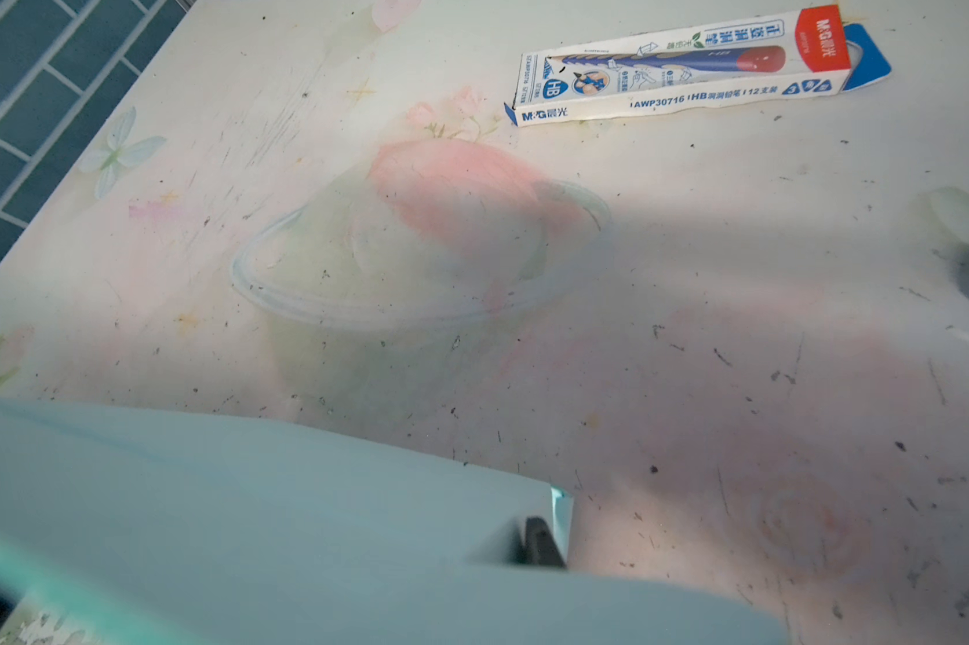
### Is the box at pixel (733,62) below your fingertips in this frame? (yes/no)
no

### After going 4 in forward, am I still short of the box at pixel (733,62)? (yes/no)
yes

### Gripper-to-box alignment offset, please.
5.7 in to the right, 4.3 in up

